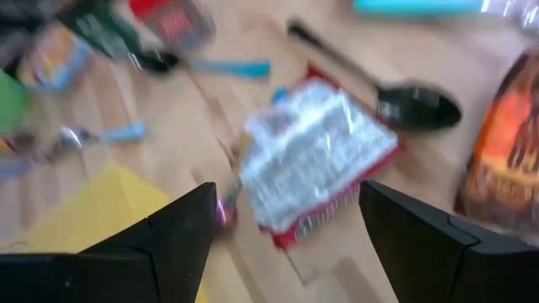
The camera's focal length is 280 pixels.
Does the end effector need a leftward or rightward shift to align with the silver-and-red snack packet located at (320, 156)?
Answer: That's right.
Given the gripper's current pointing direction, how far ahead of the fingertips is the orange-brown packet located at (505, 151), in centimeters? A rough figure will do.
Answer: Estimated 8 centimeters.
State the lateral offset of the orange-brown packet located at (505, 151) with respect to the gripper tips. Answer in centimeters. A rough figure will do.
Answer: About 15 centimeters to the right.
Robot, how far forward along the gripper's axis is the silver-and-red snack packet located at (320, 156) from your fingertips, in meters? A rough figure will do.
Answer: 0.07 meters more.
